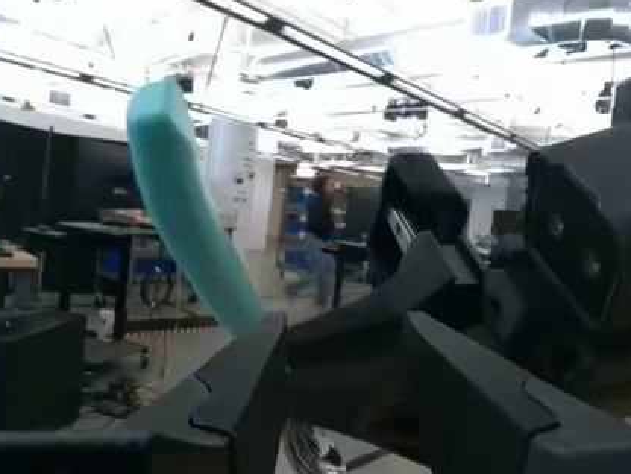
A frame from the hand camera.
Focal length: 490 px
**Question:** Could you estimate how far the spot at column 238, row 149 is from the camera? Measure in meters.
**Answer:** About 5.332 m.

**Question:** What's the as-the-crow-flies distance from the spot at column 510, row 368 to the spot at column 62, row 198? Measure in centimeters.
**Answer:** About 318.7 cm.

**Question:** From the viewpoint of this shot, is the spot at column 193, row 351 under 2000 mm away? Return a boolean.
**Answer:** False

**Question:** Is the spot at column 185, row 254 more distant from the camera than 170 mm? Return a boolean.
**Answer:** False

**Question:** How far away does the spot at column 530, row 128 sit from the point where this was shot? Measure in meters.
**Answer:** About 5.044 m.

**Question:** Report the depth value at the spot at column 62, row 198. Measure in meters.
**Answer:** About 2.862 m.

